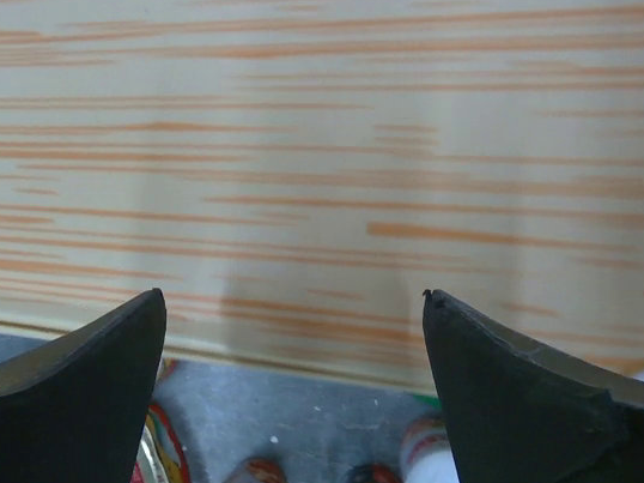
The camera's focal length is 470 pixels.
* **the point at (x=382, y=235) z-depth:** 17.2cm
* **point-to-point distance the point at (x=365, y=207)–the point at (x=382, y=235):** 1.2cm
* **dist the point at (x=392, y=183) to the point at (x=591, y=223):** 6.8cm
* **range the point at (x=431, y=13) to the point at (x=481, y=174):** 6.4cm
